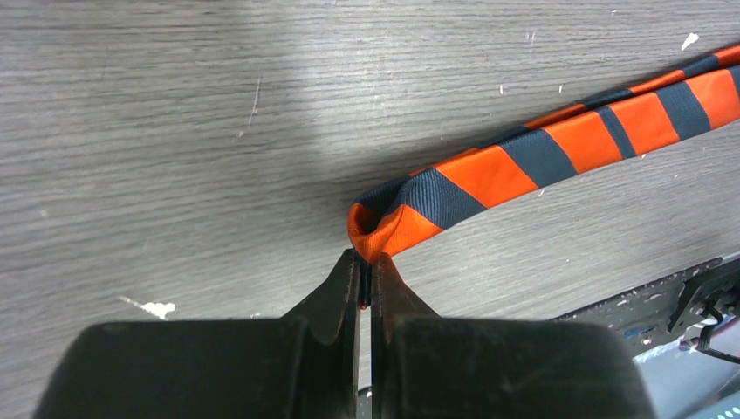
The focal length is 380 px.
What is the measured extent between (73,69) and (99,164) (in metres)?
0.028

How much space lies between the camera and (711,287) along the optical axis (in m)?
0.362

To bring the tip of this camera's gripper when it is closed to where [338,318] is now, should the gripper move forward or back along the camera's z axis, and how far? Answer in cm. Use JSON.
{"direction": "back", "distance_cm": 6.9}

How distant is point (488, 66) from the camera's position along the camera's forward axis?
152 mm

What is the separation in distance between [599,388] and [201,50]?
0.401 ft

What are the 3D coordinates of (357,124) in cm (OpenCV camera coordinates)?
(-0.5, -3.3, 14.2)

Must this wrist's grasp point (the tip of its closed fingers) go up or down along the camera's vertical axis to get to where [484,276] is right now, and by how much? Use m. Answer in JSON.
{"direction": "down", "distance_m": 0.020}

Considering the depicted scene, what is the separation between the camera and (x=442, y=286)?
21.0 centimetres

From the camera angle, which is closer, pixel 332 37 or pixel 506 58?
pixel 332 37

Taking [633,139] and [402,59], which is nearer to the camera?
[402,59]

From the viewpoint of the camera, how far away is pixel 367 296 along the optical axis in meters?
0.108

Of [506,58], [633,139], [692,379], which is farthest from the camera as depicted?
[692,379]

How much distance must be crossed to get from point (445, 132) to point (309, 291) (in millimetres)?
94

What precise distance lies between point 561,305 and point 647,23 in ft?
0.618

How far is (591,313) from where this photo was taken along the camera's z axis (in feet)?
0.998

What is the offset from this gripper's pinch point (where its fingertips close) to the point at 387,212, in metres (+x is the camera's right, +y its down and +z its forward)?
(0.010, -0.018, 0.002)

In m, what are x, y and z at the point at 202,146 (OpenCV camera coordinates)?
(-0.055, -0.022, 0.124)

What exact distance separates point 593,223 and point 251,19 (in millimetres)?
229

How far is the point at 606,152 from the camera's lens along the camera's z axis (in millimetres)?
188

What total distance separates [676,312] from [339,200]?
1.301 ft

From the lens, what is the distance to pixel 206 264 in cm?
14.6

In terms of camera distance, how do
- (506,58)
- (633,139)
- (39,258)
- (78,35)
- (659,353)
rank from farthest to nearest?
(659,353), (633,139), (506,58), (39,258), (78,35)

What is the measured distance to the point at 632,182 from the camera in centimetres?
23.4

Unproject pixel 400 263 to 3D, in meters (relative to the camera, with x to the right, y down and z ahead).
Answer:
(0.016, 0.025, 0.188)

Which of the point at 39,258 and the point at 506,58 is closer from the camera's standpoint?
the point at 39,258

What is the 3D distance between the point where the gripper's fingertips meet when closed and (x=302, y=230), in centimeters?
2.8

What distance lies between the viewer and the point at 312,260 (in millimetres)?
166
